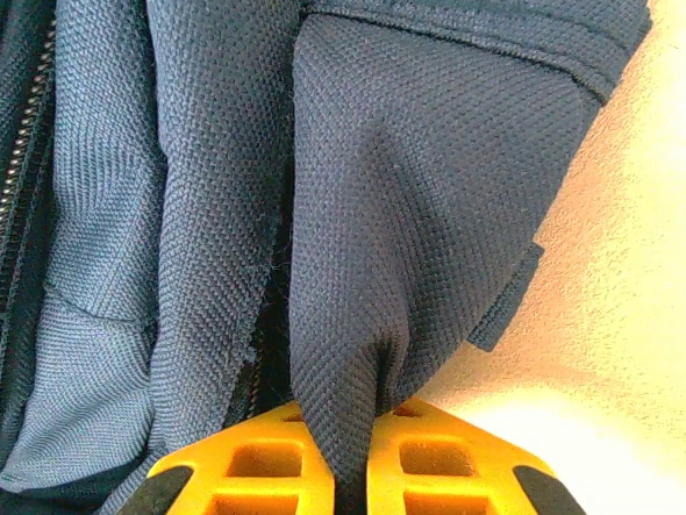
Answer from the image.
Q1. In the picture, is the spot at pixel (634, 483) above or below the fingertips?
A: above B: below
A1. B: below

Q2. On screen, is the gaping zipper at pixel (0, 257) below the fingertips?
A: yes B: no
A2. B: no

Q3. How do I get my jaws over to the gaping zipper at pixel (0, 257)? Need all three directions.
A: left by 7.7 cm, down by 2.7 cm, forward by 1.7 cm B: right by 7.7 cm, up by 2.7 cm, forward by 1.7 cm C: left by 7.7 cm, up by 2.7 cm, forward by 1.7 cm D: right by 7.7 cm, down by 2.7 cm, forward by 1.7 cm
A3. C: left by 7.7 cm, up by 2.7 cm, forward by 1.7 cm

